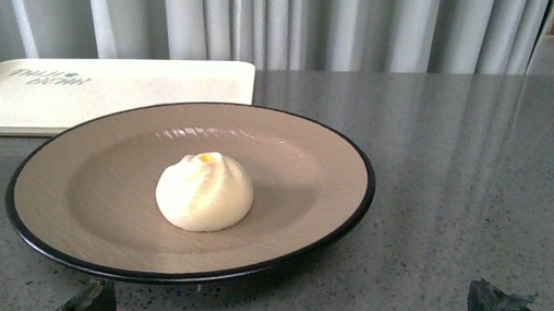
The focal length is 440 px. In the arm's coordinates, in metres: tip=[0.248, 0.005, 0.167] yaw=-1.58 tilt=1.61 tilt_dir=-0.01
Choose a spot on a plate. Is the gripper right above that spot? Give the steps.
Plate: at (80, 195)
Where the gripper would land: below the picture
Offset right in the picture ~ -0.120 m
Offset up in the picture ~ 0.170 m
Picture right, in the arm's axes = (cos(yaw), sin(yaw)) = (cos(-1.58), sin(-1.58)) = (-0.009, -1.000)
Picture up, in the arm's axes = (-sin(yaw), cos(yaw)) = (1.000, -0.009)
Move = offset right * picture right + offset up * picture up = -0.120 * (-0.009, -1.000) + 0.170 * (1.000, -0.009) = (0.171, 0.118) m
Goal = tip + move = (0.248, 0.005) + (0.171, 0.118) = (0.419, 0.123) m
Distance to move = sqrt(0.171**2 + 0.118**2) = 0.208 m
Lined up (within 0.02 m)? 0.208 >= 0.02, so no
